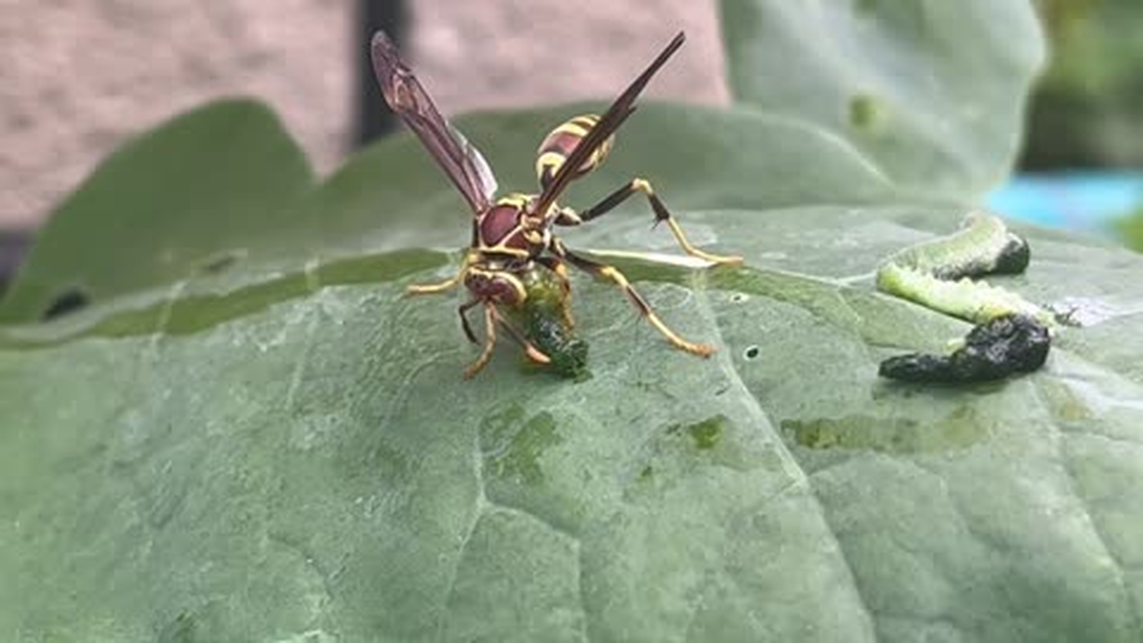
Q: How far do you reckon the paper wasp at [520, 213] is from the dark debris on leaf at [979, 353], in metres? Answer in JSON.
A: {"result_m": 0.032}
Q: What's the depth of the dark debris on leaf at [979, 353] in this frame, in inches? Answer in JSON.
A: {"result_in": 4.6}
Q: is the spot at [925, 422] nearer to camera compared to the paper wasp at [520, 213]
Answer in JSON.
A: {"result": true}
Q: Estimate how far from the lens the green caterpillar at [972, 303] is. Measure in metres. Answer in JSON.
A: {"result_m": 0.122}
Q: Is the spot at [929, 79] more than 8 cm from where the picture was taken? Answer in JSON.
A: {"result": true}
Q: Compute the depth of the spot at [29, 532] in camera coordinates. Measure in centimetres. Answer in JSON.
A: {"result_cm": 13.2}
